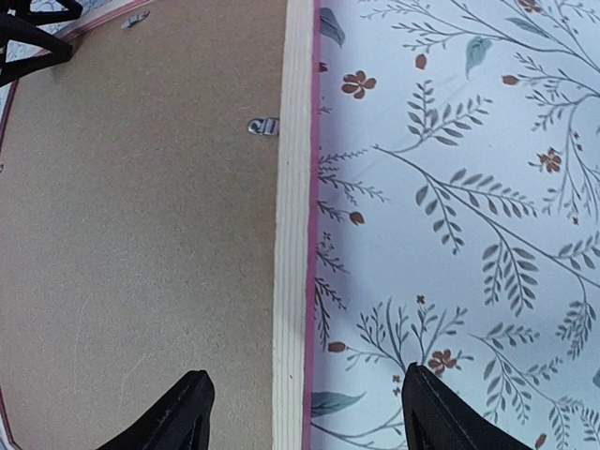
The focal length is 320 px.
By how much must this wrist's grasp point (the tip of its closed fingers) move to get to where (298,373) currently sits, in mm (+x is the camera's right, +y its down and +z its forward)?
(-3, 16, 42)

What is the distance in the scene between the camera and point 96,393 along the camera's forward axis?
0.16 meters

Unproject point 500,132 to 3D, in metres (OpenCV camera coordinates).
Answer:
(0.098, -0.045, 0.133)

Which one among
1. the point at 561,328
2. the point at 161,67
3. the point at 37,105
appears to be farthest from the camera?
the point at 37,105

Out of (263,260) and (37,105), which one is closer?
(263,260)

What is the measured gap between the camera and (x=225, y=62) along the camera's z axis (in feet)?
0.55

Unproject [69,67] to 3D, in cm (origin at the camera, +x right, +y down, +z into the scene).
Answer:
(-19.7, -13.2, 19.9)

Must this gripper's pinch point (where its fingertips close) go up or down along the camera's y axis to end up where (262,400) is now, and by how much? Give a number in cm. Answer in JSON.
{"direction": "down", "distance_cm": 3.6}

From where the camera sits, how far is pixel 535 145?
5.05 inches

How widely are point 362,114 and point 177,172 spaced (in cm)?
10.3

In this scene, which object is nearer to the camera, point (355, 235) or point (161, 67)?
point (355, 235)

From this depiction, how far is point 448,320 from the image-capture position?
0.13m

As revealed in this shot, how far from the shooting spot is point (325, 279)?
14.7 cm

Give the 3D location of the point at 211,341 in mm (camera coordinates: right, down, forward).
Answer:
(-46, 60, 150)

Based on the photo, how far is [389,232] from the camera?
0.14 metres

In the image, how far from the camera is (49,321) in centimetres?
17.7

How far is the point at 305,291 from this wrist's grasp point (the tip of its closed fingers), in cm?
5.2

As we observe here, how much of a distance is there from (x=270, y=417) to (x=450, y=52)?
0.21m

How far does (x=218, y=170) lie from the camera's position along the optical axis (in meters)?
0.16

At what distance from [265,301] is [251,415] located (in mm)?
63

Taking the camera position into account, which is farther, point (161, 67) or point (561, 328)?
point (161, 67)

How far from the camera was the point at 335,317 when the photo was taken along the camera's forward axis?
14.4cm

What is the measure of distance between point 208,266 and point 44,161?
177mm

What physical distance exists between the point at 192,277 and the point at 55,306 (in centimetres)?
12.5

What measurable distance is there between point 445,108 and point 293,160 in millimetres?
80

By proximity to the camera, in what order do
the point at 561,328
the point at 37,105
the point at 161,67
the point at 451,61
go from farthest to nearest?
the point at 37,105, the point at 161,67, the point at 451,61, the point at 561,328

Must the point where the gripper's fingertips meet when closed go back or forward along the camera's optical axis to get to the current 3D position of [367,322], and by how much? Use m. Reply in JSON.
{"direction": "forward", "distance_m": 0.047}
